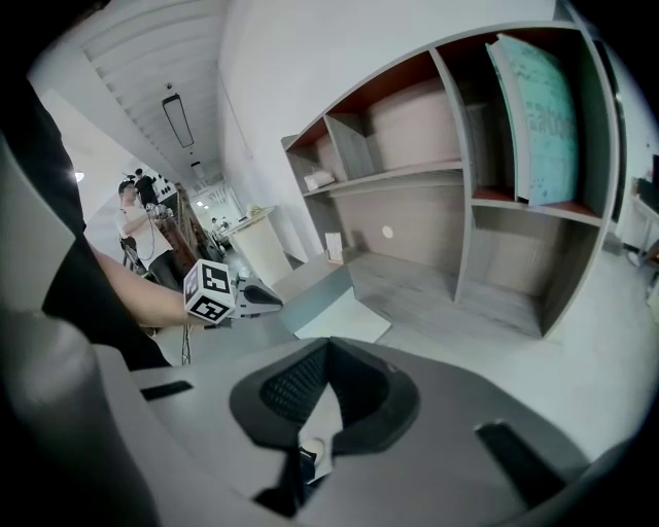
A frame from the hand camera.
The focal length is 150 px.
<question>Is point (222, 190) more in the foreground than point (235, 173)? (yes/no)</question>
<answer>no</answer>
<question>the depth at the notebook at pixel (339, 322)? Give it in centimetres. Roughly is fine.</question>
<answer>44</answer>
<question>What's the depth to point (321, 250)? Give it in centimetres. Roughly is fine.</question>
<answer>117</answer>
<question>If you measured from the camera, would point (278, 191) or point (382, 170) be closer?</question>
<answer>point (382, 170)</answer>
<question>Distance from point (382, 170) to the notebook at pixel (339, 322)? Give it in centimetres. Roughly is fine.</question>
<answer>50</answer>
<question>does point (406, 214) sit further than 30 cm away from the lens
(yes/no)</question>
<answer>yes</answer>
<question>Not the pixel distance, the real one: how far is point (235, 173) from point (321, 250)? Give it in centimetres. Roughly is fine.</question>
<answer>235</answer>
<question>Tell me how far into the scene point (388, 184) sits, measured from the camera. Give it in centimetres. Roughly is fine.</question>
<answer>45</answer>
